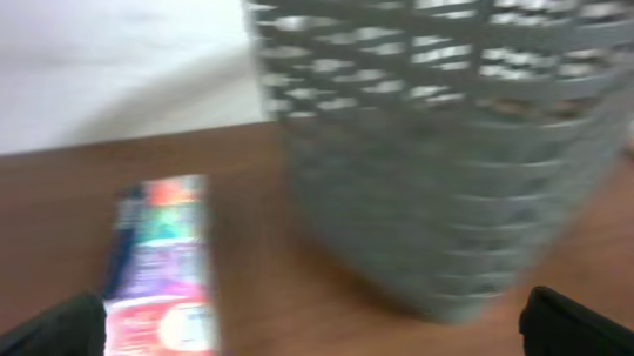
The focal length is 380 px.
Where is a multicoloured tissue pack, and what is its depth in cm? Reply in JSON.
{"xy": [161, 329], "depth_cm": 22.7}
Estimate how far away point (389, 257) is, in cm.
28.8
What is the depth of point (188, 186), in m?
0.357
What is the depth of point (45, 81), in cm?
49.5
